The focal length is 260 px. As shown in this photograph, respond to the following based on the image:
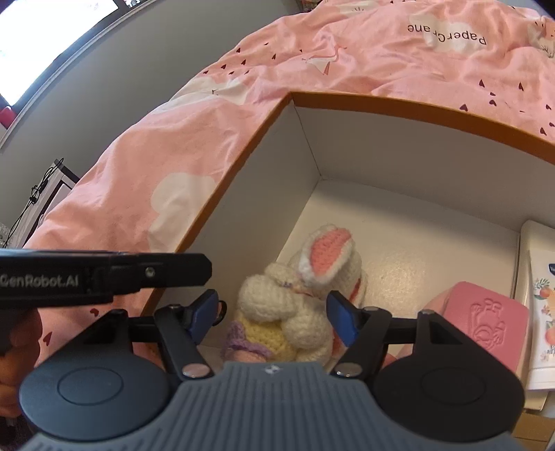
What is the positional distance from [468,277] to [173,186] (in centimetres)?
31.5

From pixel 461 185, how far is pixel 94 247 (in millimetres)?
359

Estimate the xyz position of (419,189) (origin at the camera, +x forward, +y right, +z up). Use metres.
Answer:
(0.219, 0.139, 0.042)

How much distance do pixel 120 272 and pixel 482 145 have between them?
23.3 centimetres

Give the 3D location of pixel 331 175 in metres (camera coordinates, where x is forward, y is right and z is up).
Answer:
(0.277, 0.063, 0.065)

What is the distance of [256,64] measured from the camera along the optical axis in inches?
19.13

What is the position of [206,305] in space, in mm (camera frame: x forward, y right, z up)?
(113, -31, -33)

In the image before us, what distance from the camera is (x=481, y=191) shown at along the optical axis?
0.169 m

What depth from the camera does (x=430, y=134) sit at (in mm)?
158

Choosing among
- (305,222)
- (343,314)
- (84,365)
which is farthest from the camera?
(305,222)

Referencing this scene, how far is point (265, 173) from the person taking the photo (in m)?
0.208

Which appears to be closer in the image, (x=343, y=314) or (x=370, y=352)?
(x=370, y=352)

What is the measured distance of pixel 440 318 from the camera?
80mm

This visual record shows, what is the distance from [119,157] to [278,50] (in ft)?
1.385

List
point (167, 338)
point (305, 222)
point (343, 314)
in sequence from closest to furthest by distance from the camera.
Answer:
point (167, 338), point (343, 314), point (305, 222)

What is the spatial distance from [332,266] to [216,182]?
0.574 ft

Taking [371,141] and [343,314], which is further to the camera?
[371,141]

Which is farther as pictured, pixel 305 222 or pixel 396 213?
pixel 305 222

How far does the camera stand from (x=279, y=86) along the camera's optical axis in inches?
12.67

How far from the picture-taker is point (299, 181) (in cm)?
25.6

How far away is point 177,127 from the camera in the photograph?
0.318 meters

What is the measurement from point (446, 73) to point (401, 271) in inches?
13.51

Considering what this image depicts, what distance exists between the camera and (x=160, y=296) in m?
0.150
